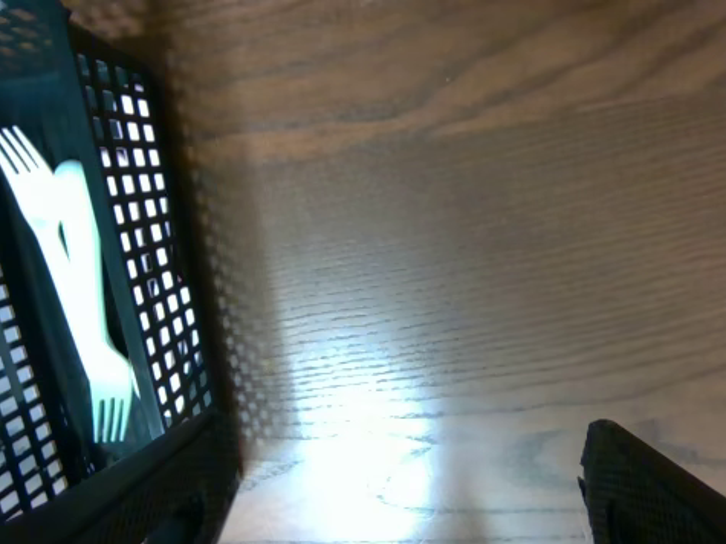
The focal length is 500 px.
> The fork at pixel x=51, y=193 sits on which side of the fingers, left or right? Reply in plain English.
left
> do i go right to grab the black basket at pixel x=17, y=71? True or false?
False.
> In the robot's wrist image, does the tool tip move up or down to aim at the black basket at pixel x=17, y=71? Reply in plain English.
Should be up.
> Tell me how far into the scene the fork at pixel x=51, y=193 sits, measured from the camera. Roughly is fine. Reply in plain English.
Maybe 274 mm.
